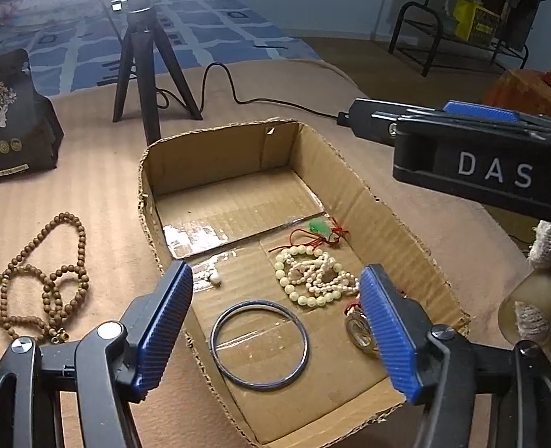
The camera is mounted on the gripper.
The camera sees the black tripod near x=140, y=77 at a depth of 0.28m.
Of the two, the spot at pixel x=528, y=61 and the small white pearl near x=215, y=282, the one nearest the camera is the small white pearl near x=215, y=282.
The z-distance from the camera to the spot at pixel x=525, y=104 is 1.08m.
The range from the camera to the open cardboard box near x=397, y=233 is 0.25m.
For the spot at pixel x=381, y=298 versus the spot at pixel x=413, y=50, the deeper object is the spot at pixel x=413, y=50.
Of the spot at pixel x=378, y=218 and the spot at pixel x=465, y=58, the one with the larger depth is the spot at pixel x=465, y=58.
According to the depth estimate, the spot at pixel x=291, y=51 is 0.64m from the camera.
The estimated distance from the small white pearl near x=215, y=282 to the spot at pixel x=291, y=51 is 0.58m.
